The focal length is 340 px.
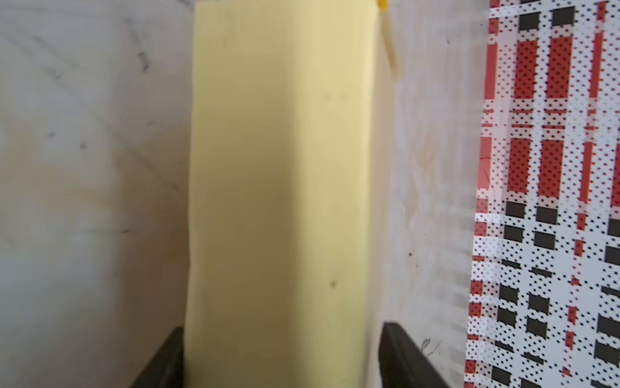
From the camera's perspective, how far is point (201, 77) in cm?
7.2

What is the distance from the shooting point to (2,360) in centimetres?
8.8

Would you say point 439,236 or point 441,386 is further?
point 439,236

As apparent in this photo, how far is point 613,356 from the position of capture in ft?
1.472

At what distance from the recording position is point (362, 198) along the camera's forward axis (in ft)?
0.243

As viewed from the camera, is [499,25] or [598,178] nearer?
[598,178]

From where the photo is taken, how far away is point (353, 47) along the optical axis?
0.070m

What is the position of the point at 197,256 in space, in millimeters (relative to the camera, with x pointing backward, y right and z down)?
(-78, -25, 13)

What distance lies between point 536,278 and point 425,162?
0.968 feet

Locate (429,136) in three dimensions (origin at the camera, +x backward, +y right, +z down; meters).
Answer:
(-0.300, 0.101, -0.048)

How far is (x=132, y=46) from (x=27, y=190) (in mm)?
48

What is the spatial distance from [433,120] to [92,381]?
0.928 ft

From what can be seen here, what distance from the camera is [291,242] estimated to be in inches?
2.97

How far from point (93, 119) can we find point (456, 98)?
32.9cm

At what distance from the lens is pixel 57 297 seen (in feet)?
0.314

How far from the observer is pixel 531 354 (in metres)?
0.503

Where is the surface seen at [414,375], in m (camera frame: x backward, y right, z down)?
(-0.081, 0.022, 0.036)

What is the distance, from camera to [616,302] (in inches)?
17.22

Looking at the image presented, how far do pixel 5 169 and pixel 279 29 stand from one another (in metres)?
0.076

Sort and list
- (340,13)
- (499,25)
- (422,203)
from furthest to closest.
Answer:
(499,25)
(422,203)
(340,13)

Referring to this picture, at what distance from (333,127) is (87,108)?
72 millimetres

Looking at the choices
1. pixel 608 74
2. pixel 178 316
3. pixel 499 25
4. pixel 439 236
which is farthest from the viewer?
pixel 499 25

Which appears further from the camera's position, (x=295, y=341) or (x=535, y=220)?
(x=535, y=220)
